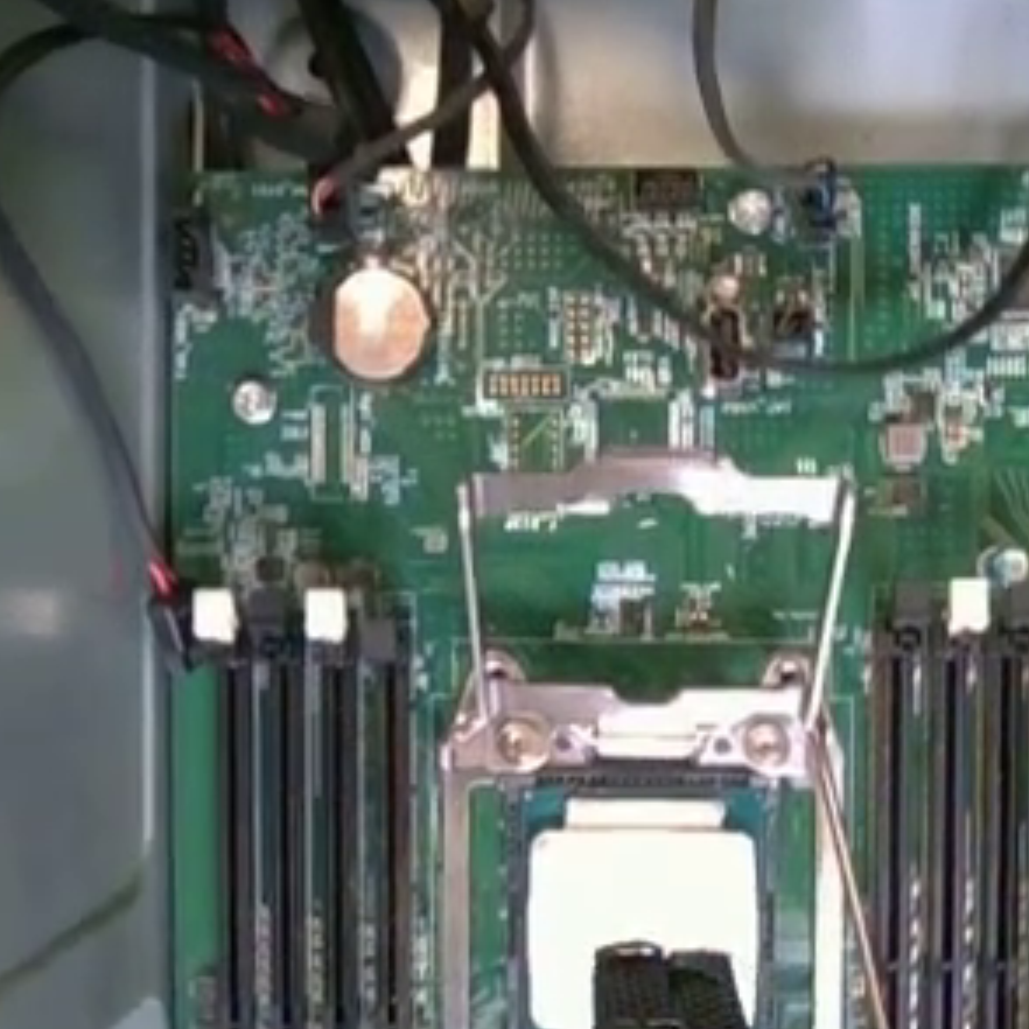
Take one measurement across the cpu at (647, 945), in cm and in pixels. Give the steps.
Physical size ~ 4.3 cm
Opposite edges: (526, 945), (757, 945)
Apparent size = 757 - 526 = 231 px
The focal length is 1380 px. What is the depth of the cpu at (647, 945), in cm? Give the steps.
Distance from the camera = focal length * physical size / apparent size = 1380 * 4.3 / 231 = 25.7 cm
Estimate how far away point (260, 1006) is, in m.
0.266
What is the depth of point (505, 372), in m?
0.262
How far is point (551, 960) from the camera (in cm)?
25.6
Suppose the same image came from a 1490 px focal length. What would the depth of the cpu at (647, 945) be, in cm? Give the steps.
Distance from the camera = focal length * physical size / apparent size = 1490 * 4.3 / 231 = 27.7 cm
